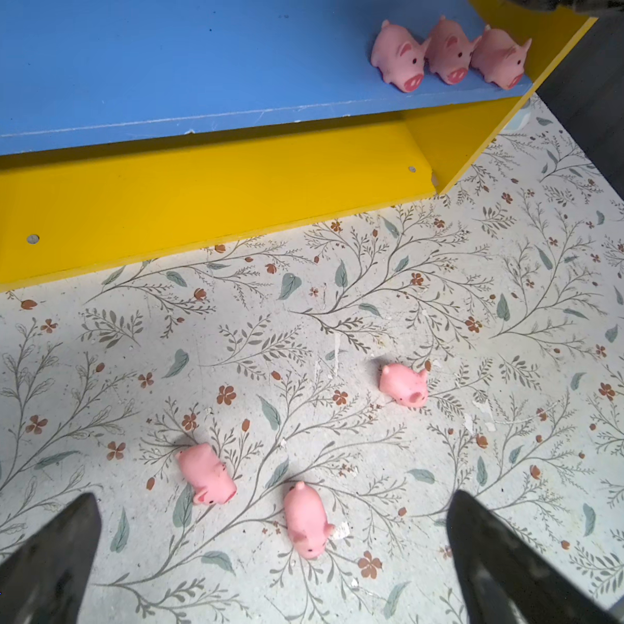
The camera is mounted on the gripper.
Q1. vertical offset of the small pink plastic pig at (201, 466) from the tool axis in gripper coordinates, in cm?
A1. down by 11.9 cm

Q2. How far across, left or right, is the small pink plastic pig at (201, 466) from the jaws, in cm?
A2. left by 5.0 cm

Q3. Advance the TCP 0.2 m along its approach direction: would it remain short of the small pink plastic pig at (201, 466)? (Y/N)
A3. N

